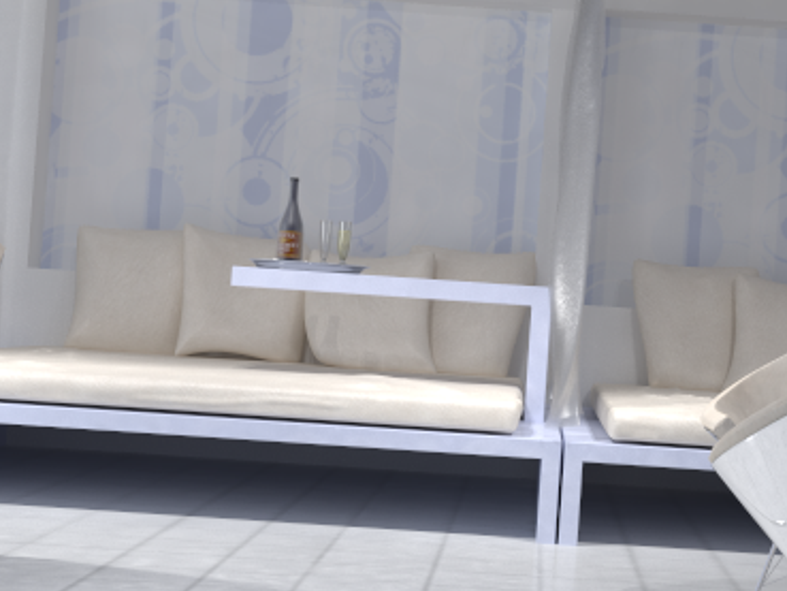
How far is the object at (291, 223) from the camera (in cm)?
650.4
